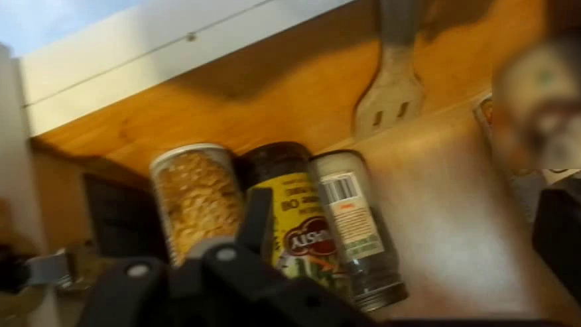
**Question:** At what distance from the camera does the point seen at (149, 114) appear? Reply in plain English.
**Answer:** In camera coordinates, the point seen at (149, 114) has a depth of 28 centimetres.

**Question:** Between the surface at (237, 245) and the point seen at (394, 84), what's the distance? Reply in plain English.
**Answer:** Measured point to point, the surface at (237, 245) and the point seen at (394, 84) are 23 centimetres apart.

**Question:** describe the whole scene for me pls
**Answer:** The view looks into a wooden space that resembles a drawer, with a white edge along the top left. Three containers lie next to each other near the black gripper, and a slotted utensil rests against the wood behind them. A blurry object is partly in view on the right.

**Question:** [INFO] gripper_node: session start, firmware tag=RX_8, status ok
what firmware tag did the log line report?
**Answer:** RX_8

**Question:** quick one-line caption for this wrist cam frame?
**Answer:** A black gripper reaches toward three cylindrical containers lying side by side on a wooden surface, with a slotted utensil nearby.

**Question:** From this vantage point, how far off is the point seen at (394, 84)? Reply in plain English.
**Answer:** The image puts the point seen at (394, 84) at a depth of 32 centimetres.

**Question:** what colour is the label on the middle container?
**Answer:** Mostly yellow

